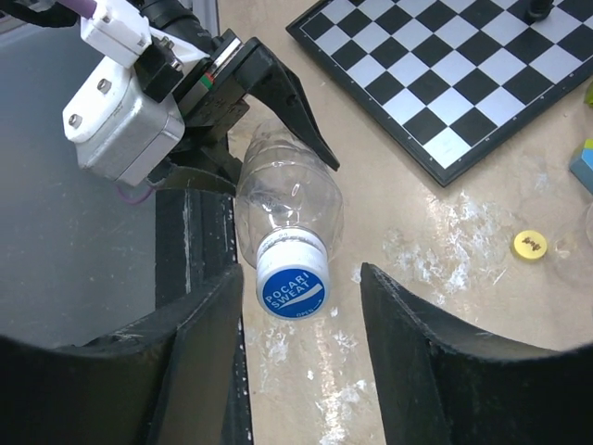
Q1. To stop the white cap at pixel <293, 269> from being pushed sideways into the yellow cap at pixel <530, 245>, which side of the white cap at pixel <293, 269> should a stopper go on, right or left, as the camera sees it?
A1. right

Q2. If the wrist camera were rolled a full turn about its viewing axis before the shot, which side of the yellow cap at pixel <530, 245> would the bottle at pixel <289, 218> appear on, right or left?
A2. left

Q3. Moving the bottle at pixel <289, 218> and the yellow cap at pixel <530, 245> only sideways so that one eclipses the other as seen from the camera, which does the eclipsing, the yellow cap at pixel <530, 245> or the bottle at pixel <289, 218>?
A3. the bottle

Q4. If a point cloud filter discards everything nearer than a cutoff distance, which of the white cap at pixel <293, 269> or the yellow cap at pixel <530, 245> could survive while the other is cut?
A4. the yellow cap

